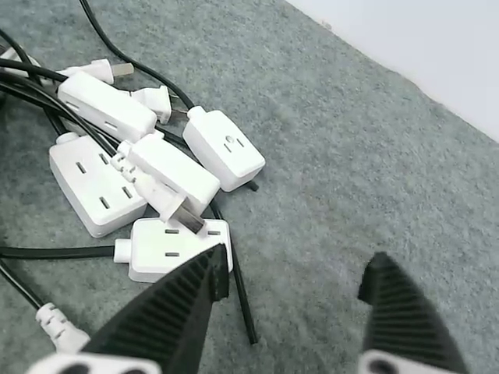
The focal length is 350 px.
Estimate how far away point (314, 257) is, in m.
0.22
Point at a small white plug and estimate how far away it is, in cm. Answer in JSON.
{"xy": [68, 339], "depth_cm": 13.8}
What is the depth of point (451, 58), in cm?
34.8
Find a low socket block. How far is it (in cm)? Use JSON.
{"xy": [106, 202], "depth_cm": 16.4}
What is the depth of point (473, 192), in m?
0.33
